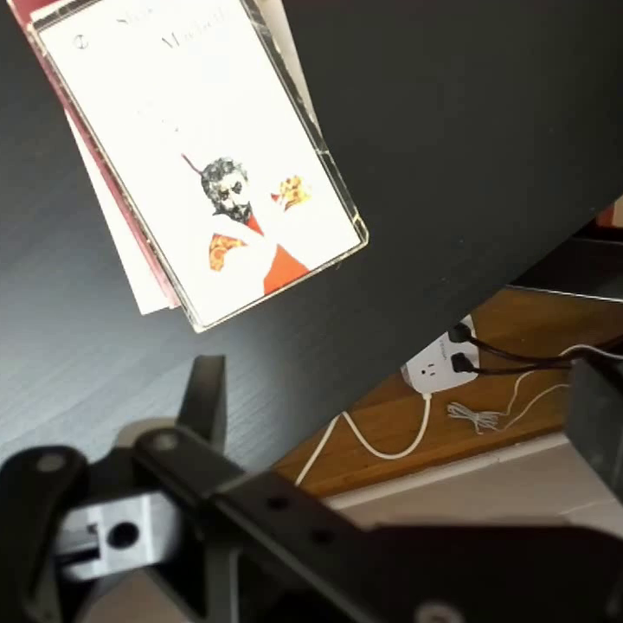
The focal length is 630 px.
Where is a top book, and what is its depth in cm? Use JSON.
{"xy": [167, 164], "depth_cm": 36.2}
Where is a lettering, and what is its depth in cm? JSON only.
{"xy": [196, 30], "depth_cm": 35.5}
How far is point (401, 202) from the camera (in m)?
0.395
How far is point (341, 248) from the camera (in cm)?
39.0
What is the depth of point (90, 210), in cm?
36.8
